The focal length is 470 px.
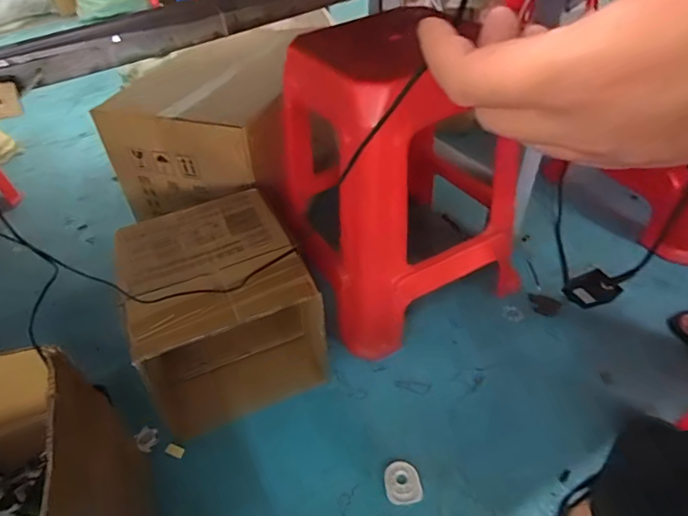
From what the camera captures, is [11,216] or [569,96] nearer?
[569,96]

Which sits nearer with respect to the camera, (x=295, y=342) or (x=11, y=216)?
(x=295, y=342)

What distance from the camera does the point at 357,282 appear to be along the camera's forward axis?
0.817 m

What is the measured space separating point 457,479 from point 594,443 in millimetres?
210

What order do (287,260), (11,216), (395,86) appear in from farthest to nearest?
(11,216), (287,260), (395,86)

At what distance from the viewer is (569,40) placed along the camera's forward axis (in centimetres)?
16.1

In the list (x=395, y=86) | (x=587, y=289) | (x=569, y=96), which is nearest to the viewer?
(x=569, y=96)

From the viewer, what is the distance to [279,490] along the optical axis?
696 mm

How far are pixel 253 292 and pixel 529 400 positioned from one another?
1.559 ft

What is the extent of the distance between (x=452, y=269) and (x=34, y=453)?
0.690m

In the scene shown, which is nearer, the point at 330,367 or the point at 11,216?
the point at 330,367

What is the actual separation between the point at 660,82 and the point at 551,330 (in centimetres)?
79.6

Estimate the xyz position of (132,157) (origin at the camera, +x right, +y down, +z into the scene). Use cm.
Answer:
(-44.9, -21.3, 96.8)

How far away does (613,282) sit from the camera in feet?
2.514

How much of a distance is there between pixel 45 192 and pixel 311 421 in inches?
41.99

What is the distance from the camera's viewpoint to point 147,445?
2.428ft

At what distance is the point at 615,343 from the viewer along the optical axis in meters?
0.844

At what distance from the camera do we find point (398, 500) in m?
0.679

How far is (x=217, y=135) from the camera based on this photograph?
0.870 metres

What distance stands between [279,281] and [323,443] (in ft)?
0.899

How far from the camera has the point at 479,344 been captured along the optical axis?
2.854ft

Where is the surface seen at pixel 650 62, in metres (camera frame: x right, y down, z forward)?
(0.092, -0.059, 0.151)

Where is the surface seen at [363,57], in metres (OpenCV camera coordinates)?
(0.028, -0.305, 0.728)
